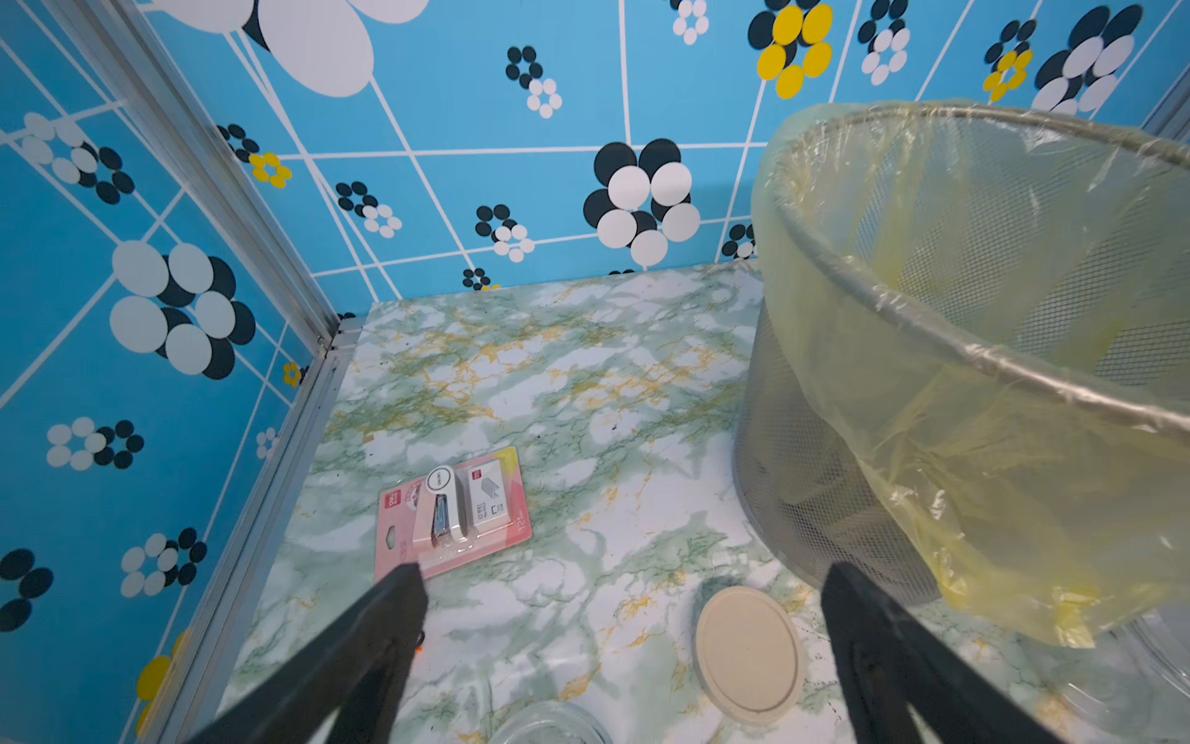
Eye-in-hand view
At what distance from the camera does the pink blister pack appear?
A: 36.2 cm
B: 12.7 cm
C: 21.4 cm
A
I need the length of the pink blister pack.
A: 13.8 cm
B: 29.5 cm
A
